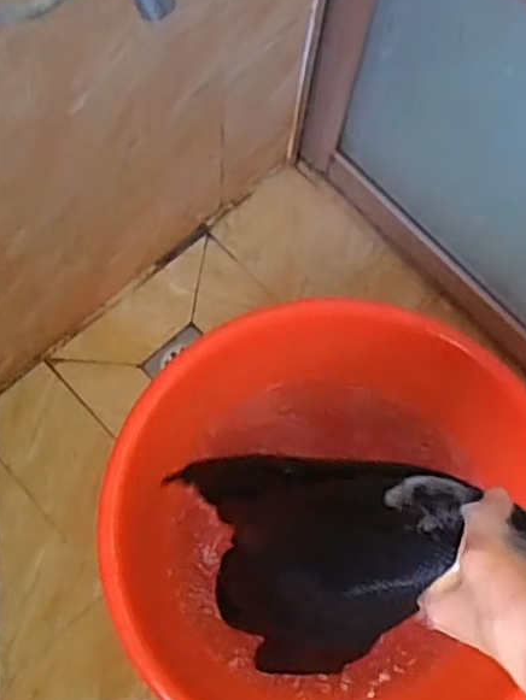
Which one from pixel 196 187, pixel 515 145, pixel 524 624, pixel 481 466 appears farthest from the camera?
pixel 196 187

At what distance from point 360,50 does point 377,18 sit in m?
0.053

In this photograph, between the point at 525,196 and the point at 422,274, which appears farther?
the point at 422,274

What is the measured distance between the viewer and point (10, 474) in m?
0.978

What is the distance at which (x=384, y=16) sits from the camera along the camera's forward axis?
851mm

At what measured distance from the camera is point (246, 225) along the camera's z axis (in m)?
1.156

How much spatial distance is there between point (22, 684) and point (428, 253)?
2.534 feet

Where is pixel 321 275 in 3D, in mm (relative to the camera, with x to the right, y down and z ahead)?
(86, -108, 1139)

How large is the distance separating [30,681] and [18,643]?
4.8cm

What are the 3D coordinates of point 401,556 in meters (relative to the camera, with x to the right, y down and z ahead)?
(0.079, 0.118, 0.423)

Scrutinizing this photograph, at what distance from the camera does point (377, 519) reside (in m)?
0.463

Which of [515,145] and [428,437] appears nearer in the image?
[515,145]

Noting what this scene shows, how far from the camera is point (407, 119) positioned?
3.034ft

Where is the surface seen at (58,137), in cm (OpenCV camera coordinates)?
(-19.2, -19.7, 72.9)

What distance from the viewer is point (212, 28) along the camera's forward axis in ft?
2.563

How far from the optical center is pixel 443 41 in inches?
31.72

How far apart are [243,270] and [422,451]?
364mm

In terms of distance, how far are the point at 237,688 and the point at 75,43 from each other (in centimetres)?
67.5

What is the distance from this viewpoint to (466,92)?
836 mm

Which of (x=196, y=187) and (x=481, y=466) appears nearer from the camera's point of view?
(x=481, y=466)

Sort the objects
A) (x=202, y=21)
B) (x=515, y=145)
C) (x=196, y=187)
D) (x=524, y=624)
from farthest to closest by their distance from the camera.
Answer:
(x=196, y=187), (x=515, y=145), (x=202, y=21), (x=524, y=624)

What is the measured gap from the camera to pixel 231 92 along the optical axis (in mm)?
898

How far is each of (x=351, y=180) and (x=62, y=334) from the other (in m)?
0.454
